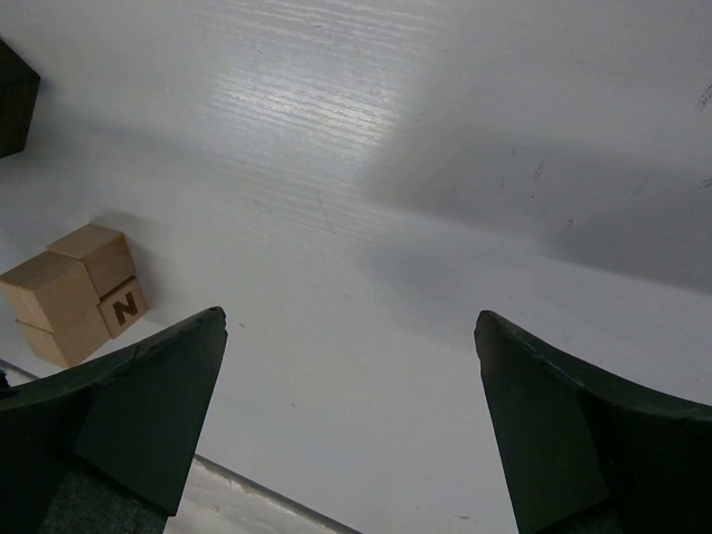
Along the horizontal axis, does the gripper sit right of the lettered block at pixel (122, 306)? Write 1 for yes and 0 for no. 1
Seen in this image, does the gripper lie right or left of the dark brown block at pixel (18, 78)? right
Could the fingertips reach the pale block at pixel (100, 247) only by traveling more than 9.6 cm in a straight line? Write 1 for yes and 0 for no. 1
